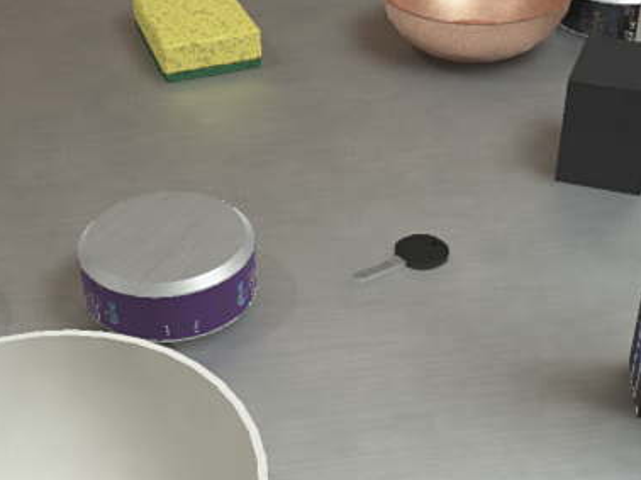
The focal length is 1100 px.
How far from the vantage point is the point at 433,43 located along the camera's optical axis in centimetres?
71.8

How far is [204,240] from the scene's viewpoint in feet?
1.70

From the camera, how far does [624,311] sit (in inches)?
20.93

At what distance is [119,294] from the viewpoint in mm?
494

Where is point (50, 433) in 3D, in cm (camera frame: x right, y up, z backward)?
(-10.6, -7.6, -42.7)

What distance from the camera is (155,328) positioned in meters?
0.50

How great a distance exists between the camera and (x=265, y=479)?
360 millimetres

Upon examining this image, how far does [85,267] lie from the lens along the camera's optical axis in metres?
0.51

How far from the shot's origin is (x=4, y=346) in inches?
16.38

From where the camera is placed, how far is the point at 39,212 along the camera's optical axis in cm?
60.2

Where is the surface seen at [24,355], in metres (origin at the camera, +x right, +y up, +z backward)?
(-0.114, -0.045, -0.419)
